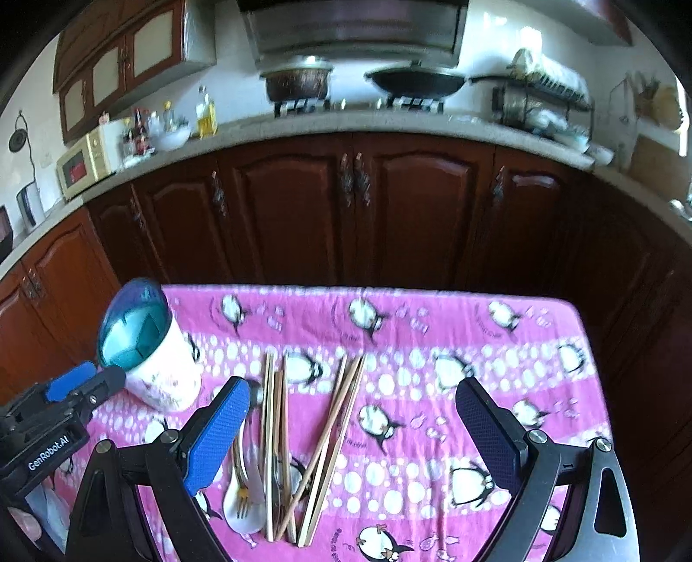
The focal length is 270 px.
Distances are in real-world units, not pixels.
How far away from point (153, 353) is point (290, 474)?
0.620 feet

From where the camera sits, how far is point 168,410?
271 mm

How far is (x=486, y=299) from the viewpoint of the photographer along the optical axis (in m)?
0.339

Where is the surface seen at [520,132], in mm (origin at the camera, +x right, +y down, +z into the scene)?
(475, -482, 502)

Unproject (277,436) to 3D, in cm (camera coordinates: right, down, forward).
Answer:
(-7.8, 14.2, 26.2)

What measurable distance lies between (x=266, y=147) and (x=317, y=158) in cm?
14.9

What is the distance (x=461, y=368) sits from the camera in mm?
309

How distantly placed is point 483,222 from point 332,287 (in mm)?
552

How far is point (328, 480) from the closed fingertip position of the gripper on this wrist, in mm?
170

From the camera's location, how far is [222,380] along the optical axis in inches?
12.70

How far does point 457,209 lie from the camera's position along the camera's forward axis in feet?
2.301

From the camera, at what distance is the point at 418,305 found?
34.3cm

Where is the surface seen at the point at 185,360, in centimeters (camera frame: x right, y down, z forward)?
(-20.1, 6.5, 28.1)

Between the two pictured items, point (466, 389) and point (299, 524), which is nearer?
point (466, 389)

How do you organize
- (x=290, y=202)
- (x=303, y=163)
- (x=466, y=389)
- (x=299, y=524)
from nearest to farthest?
1. (x=466, y=389)
2. (x=299, y=524)
3. (x=303, y=163)
4. (x=290, y=202)

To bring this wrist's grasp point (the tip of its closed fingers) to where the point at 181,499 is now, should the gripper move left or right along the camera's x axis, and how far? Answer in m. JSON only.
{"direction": "left", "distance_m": 0.043}

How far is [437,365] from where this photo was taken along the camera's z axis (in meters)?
0.315

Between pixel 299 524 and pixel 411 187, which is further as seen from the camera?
pixel 411 187

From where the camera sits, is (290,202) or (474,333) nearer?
(474,333)

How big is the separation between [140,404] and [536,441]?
0.437 m

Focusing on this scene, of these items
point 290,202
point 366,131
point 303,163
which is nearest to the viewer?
point 366,131

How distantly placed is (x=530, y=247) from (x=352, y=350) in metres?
0.781

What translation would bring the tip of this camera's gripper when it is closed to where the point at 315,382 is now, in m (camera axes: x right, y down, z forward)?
(-0.043, 0.056, 0.190)

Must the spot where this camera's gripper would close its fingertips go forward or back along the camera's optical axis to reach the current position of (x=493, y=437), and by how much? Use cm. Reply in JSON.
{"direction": "back", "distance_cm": 5.5}

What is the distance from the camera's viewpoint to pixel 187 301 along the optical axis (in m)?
0.378

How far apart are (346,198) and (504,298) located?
0.526 meters

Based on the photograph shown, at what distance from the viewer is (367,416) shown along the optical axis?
0.930ft
